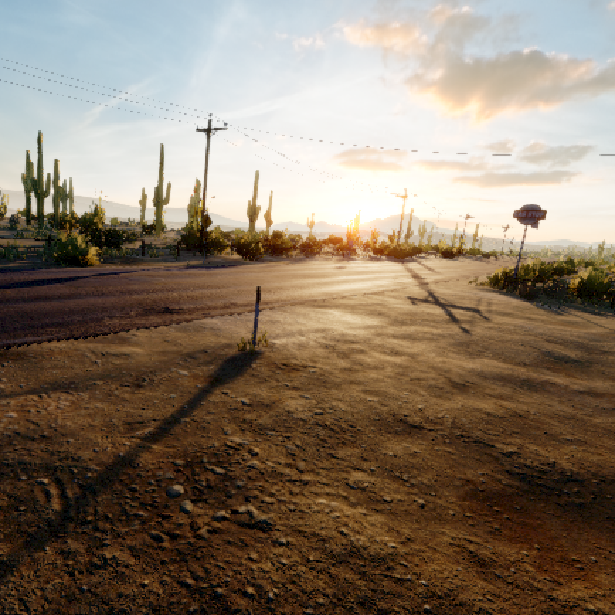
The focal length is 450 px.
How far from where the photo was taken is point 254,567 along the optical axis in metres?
2.81

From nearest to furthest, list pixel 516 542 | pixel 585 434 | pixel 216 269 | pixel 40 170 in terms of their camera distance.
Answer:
pixel 516 542, pixel 585 434, pixel 216 269, pixel 40 170

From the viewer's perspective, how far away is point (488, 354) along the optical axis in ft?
34.5

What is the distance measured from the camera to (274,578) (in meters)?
2.76

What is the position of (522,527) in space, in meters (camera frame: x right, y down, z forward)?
(1.83, 1.92, 4.05)

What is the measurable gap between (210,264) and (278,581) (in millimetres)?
22196

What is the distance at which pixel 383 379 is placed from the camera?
24.4 feet

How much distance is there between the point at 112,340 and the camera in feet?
24.0

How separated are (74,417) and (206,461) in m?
1.54

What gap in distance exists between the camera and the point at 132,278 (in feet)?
48.3

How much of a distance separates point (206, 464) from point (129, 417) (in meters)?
1.21

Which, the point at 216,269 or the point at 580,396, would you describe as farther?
the point at 216,269

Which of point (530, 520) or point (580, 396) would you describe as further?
point (580, 396)

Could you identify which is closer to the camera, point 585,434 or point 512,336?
point 585,434

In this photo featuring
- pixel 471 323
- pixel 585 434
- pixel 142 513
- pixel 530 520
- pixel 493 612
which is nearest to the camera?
pixel 493 612

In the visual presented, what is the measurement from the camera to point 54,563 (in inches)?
99.6

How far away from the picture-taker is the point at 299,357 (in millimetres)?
7863

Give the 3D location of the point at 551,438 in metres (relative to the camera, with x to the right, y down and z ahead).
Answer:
(3.12, 1.73, 6.22)

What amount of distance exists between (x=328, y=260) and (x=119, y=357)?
1337 inches

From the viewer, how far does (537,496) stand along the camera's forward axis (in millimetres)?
4635

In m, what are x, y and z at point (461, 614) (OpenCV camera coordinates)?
(0.95, 1.94, 2.85)

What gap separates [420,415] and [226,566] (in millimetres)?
3866

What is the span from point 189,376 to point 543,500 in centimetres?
436
